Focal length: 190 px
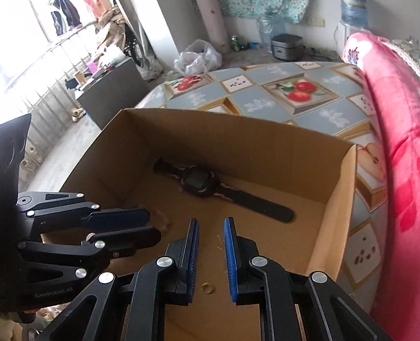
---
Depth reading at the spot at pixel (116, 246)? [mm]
116mm
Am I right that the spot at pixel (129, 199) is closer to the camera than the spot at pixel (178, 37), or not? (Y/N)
Y
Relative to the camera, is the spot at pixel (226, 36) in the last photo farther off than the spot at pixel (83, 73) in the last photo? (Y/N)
Y
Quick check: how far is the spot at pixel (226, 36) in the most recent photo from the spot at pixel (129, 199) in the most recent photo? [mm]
1926mm
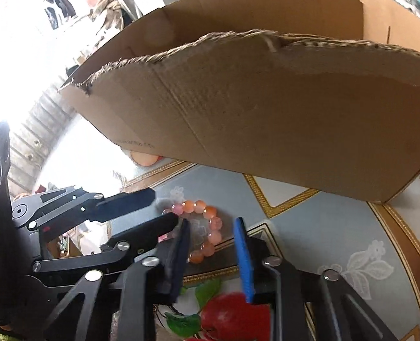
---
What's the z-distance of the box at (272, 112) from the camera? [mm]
77mm
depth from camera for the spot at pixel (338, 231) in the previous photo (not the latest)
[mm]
109mm
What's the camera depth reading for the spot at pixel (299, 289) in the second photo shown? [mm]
58mm
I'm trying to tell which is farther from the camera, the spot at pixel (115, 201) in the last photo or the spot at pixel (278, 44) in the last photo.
the spot at pixel (115, 201) in the last photo
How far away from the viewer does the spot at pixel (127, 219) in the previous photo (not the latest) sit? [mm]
152mm
